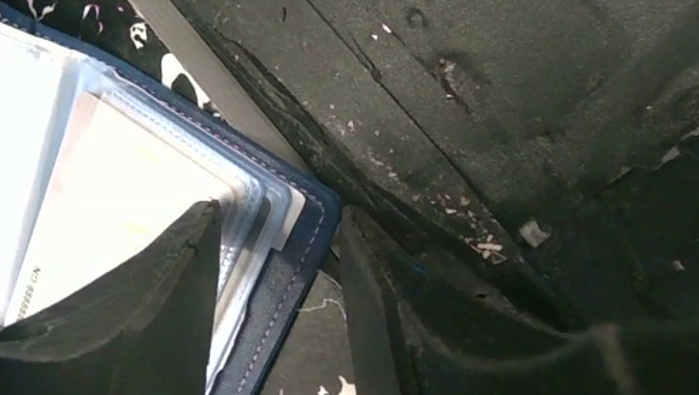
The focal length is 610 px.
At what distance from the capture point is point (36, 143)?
0.16 m

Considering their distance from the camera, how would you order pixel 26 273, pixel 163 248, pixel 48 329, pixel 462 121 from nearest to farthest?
1. pixel 48 329
2. pixel 163 248
3. pixel 462 121
4. pixel 26 273

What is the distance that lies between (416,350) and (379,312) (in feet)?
0.07

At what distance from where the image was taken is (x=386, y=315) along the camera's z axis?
0.09 m

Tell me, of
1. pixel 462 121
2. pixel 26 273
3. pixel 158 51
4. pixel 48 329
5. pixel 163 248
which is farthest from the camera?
pixel 26 273

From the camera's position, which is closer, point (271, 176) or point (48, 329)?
point (48, 329)

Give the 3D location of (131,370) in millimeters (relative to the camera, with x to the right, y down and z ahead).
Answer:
(-24, 19, 68)

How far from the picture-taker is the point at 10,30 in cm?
15.1

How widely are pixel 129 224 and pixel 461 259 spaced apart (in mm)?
86

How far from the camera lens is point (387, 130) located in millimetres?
148

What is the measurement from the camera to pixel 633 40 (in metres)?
0.12

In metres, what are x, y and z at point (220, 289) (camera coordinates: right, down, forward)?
(-0.033, 0.023, 0.156)

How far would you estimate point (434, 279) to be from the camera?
10.0 centimetres

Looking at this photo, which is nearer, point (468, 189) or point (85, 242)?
point (468, 189)

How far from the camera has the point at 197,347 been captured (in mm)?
115

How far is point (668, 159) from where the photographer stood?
0.12m

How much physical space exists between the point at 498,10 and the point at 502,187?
37 mm

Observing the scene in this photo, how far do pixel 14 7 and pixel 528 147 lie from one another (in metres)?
0.15

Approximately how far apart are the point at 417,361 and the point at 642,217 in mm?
77

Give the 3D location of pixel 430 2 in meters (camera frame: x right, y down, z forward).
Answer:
(0.017, -0.041, 0.129)

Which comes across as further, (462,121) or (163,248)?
(462,121)

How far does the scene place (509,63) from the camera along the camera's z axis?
0.415 feet

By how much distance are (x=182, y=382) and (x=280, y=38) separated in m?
0.09
